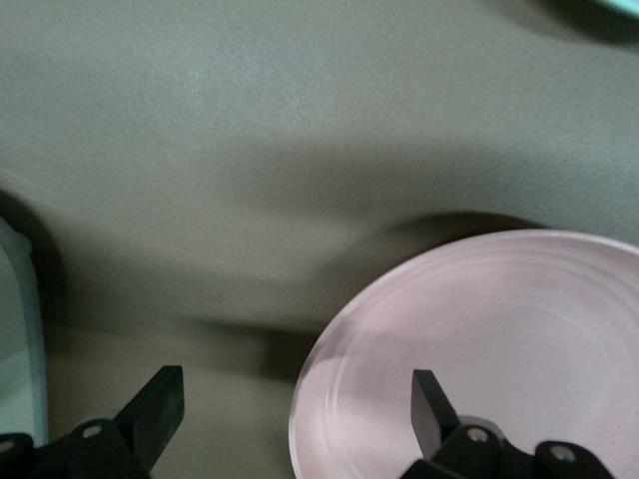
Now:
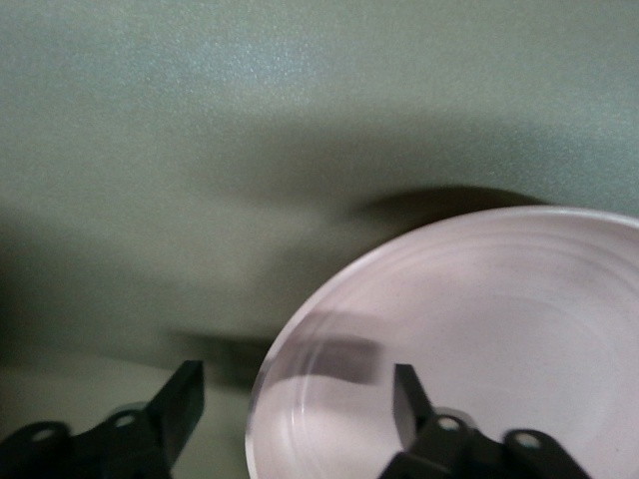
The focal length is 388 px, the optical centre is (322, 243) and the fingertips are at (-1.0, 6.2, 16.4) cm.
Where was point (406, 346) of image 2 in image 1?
[426, 348]
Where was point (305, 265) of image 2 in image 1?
[339, 279]
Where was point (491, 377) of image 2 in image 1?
[499, 376]
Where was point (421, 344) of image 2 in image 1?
[439, 346]
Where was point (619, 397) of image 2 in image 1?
[612, 395]
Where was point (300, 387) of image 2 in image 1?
[333, 385]
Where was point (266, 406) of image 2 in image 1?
[305, 402]
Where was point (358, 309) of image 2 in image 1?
[385, 316]
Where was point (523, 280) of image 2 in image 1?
[525, 291]
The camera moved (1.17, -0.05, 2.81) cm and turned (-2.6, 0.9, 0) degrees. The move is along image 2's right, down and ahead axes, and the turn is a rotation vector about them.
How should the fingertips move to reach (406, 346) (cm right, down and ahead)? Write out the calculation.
Same point in image 1: (426, 348)
Lens distortion: small
Without the rotation = (426, 348) rotated by (2.6, -0.9, 0) degrees = (418, 329)
Parallax in y = 329 - 346 = -17 px
Pixels from centre = 329 - 243 = 86 px
Depth = (focal length * move down - pixels from centre * move ahead) / parallax = (388 * (-0.05) - 86 * 2.81) / (-17) = (-19.4 - 241.66) / (-17) = -261.06 / (-17) = 15.4 cm
Right of the camera = (x - centre x) * depth / focal length = (406 - 322) * 15.4 / 388 = 3.3 cm
Down from the camera = (y - centre y) * depth / focal length = (346 - 243) * 15.4 / 388 = 4.1 cm
Offset = (right, down, depth) - fingertips = (3.3, 4.1, 15.4) - (-1.0, 6.2, 16.4) = (4.3, -2.1, -1.0) cm
If I closed now, would that point be between the fingertips? no
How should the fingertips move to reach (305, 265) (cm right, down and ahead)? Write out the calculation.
Same point in image 1: (339, 279)
Lens distortion: small
Without the rotation = (339, 279) rotated by (2.6, -0.9, 0) degrees = (333, 261)
Parallax in x = 333 - 305 = 28 px
Pixels from centre = 333 - 322 = 11 px
Depth = (focal length * move right - pixels from centre * move ahead) / parallax = (388 * 1.17 - 11 * 2.81) / 28 = (453.96 - 30.91) / 28 = 423.05 / 28 = 15.1 cm
Right of the camera = (x - centre x) * depth / focal length = (305 - 322) * 15.1 / 388 = -0.7 cm
Down from the camera = (y - centre y) * depth / focal length = (265 - 243) * 15.1 / 388 = 0.9 cm
Offset = (right, down, depth) - fingertips = (-0.7, 0.9, 15.1) - (-1.0, 6.2, 16.4) = (0.3, -5.3, -1.3) cm
If I closed now, would that point be between the fingertips? no
